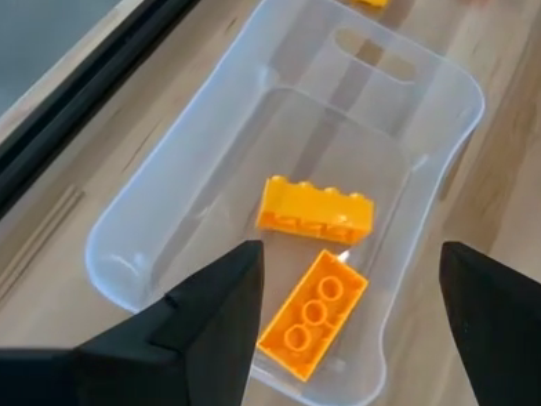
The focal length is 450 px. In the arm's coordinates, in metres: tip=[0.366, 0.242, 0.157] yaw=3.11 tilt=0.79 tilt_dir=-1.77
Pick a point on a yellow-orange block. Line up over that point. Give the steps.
Yellow-orange block: at (311, 211)
Spot straight below the gripper: (292, 332)
Offset right in the image ≈ 0.007 m
Offset up in the image ≈ 0.066 m
Image right, in the arm's axes = (cos(yaw), sin(yaw)) = (cos(3.11), sin(3.11)) = (-1.000, 0.032)
Image up, in the arm's axes = (-sin(yaw), cos(yaw)) = (-0.032, -1.000)
Move = offset right × image right + offset up × image up = 0.007 × (-1.000, 0.032) + 0.066 × (-0.032, -1.000) = (-0.009, -0.066) m
New position = tip + move = (0.366, 0.242) + (-0.009, -0.066) = (0.357, 0.176) m
Length of the move = √((-0.009)² + (-0.066)²) = 0.067 m
Lined up to begin with (within 0.02 m)? 0.067 ≥ 0.02, so no
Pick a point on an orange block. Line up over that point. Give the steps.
Orange block: at (298, 334)
Spot straight below the gripper: (292, 332)
Offset right in the image ≈ 0.003 m
Offset up in the image ≈ -0.001 m
Image right, in the arm's axes = (cos(yaw), sin(yaw)) = (cos(3.11), sin(3.11)) = (-1.000, 0.032)
Image up, in the arm's axes = (-sin(yaw), cos(yaw)) = (-0.032, -1.000)
Move = offset right × image right + offset up × image up = 0.003 × (-1.000, 0.032) + (-0.001) × (-0.032, -1.000) = (-0.003, 0.001) m
New position = tip + move = (0.366, 0.242) + (-0.003, 0.001) = (0.363, 0.243) m
Length of the move = √((-0.003)² + 0.001²) = 0.003 m
Lined up to begin with (within 0.02 m)? 0.003 < 0.02, so yes
